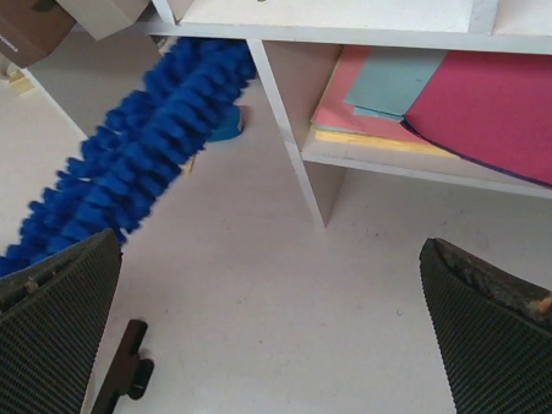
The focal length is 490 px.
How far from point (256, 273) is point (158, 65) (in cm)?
22.4

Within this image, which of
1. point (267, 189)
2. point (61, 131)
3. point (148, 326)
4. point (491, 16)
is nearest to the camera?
point (491, 16)

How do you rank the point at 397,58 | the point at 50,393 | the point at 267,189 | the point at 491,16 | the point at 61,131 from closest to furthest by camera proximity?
the point at 50,393, the point at 491,16, the point at 397,58, the point at 267,189, the point at 61,131

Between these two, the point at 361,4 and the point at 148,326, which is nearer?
the point at 361,4

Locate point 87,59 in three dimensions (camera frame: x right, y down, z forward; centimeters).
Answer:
(-18.9, -14.8, 47.9)

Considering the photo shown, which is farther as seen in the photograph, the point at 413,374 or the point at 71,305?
the point at 413,374

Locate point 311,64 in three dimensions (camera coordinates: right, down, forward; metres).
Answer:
(0.027, -0.109, 0.366)

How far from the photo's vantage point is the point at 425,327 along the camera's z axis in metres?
0.411

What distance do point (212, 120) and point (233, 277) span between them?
20.0 centimetres

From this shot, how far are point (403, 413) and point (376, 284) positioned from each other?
0.356 feet

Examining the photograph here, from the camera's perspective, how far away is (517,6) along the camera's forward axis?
236 millimetres

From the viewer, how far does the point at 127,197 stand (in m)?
0.305

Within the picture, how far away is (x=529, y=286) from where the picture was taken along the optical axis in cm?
10.3

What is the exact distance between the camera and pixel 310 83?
0.371 metres

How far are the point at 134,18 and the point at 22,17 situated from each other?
0.065 meters

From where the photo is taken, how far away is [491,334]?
104 millimetres

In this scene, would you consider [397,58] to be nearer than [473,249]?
Yes

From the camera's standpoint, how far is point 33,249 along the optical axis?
0.290 m

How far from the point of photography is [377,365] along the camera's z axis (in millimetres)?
406

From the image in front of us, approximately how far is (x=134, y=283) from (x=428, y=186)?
0.318m

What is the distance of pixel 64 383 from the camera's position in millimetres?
113

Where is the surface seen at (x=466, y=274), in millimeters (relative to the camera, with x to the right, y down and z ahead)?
(46, 16, 118)

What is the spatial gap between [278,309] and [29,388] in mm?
364
